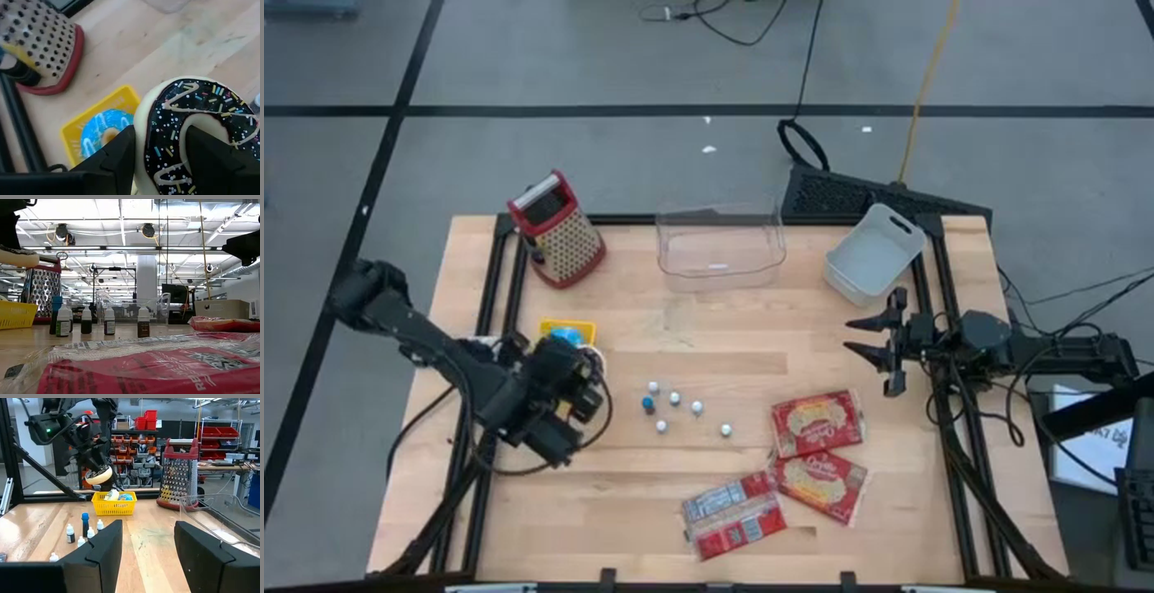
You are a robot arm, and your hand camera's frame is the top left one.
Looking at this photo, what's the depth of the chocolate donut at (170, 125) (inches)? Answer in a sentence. Seen from the camera, the chocolate donut at (170, 125) lies at a depth of 3.6 inches.
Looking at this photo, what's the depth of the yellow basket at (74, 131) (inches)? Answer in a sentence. Seen from the camera, the yellow basket at (74, 131) lies at a depth of 10.5 inches.
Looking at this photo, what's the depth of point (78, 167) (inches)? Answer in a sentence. Seen from the camera, point (78, 167) lies at a depth of 2.5 inches.
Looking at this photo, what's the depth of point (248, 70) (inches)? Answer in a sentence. Seen from the camera, point (248, 70) lies at a depth of 10.2 inches.
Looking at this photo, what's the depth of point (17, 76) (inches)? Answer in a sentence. Seen from the camera, point (17, 76) lies at a depth of 12.4 inches.
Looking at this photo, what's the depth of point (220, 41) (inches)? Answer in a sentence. Seen from the camera, point (220, 41) lies at a depth of 11.4 inches.
